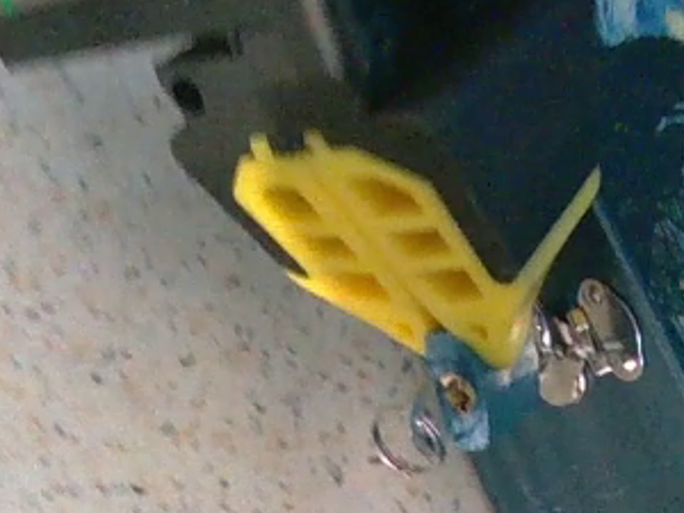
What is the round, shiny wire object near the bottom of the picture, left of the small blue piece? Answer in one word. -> Ring
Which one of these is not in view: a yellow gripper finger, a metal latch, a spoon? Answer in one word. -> Spoon
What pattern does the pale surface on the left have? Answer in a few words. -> Small dark and tan speckles
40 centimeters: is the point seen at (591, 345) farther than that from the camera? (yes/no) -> no
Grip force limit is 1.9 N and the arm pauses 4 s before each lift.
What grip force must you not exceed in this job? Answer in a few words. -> 1.9 N
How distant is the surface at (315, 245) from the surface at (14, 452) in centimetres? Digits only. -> 7.9
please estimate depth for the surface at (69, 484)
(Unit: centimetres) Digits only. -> 18.5
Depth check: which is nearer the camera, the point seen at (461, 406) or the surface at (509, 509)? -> point seen at (461, 406)
